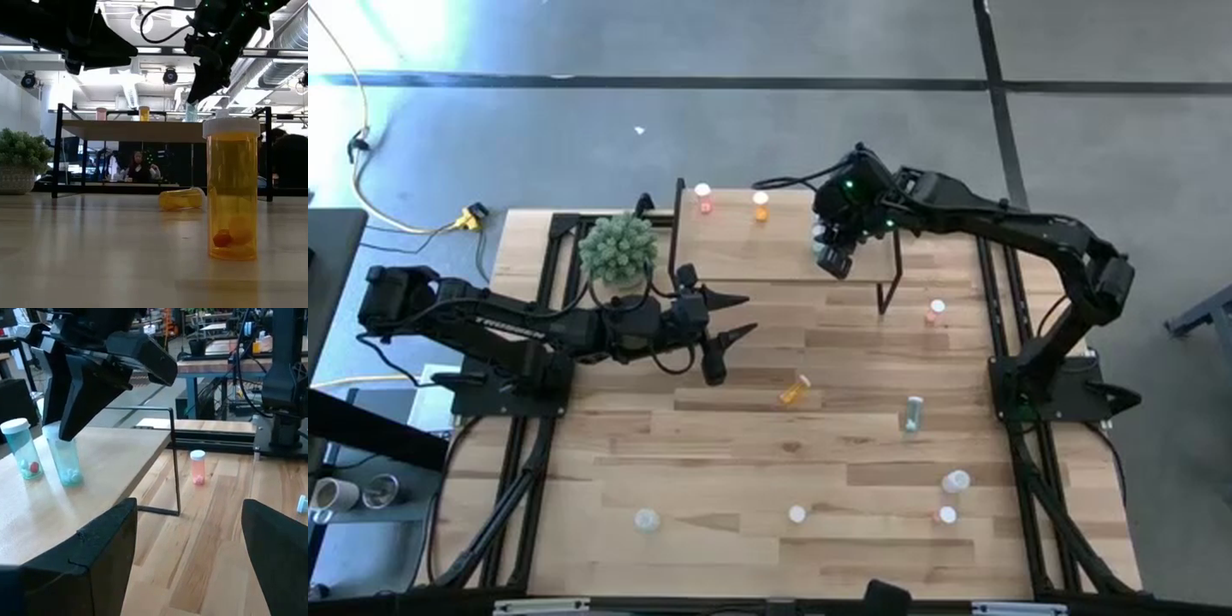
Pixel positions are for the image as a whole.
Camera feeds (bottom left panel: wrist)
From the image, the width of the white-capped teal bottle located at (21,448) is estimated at 23mm.
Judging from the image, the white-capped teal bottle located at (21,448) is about 65mm long.
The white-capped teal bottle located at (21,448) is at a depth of 286mm.
